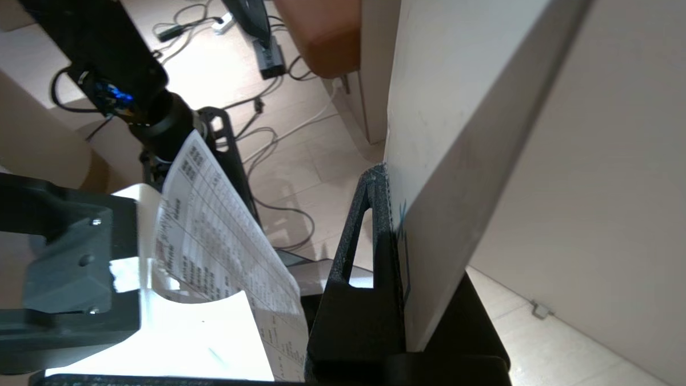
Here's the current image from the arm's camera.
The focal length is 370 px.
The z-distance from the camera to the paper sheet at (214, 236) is 29 cm.
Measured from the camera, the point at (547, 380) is 82 cm away.
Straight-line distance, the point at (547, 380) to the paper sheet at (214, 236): 87 cm.
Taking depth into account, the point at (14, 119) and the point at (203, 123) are 87 cm apart.
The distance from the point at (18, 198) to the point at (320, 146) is 115 cm.
